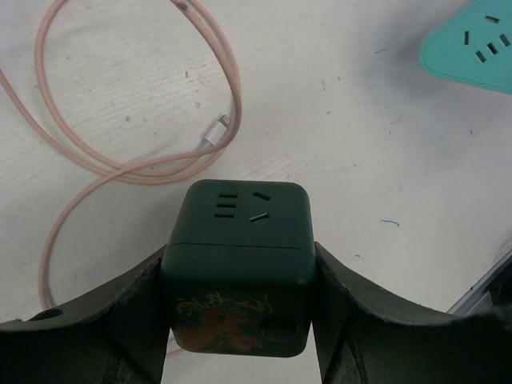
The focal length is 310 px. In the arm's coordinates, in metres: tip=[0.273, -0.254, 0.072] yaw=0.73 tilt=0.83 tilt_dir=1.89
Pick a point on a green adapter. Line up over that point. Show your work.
Green adapter: pixel (237, 278)
Where the gripper would land: (244, 246)
Error right in the image ≈ -0.019 m
Error up in the image ≈ 0.002 m
Image right, in the arm's axes = (cos(yaw), sin(yaw)) = (cos(0.73), sin(0.73)) = (0.745, 0.667)
Image up, in the arm's axes = (-sin(yaw), cos(yaw)) = (-0.667, 0.745)
Move = error right * image right + error up * image up = -0.019 * (0.745, 0.667) + 0.002 * (-0.667, 0.745) = (-0.015, -0.011) m
Goal = tip + move = (0.273, -0.254) + (-0.015, -0.011) = (0.258, -0.265) m
Distance to move = sqrt((-0.015)^2 + (-0.011)^2) = 0.019 m
Lined up before moving (within 0.02 m)? 0.019 < 0.02, so yes
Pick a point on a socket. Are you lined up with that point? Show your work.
Socket: pixel (468, 51)
Where the gripper would land: (244, 246)
Error right in the image ≈ 0.148 m
Error up in the image ≈ 0.109 m
Image right, in the arm's axes = (cos(yaw), sin(yaw)) = (cos(0.73), sin(0.73)) = (0.745, 0.667)
Image up, in the arm's axes = (-sin(yaw), cos(yaw)) = (-0.667, 0.745)
Move = error right * image right + error up * image up = 0.148 * (0.745, 0.667) + 0.109 * (-0.667, 0.745) = (0.038, 0.180) m
Goal = tip + move = (0.273, -0.254) + (0.038, 0.180) = (0.311, -0.074) m
Distance to move = sqrt(0.038^2 + 0.180^2) = 0.184 m
Lined up (within 0.02 m)? 0.184 >= 0.02, so no
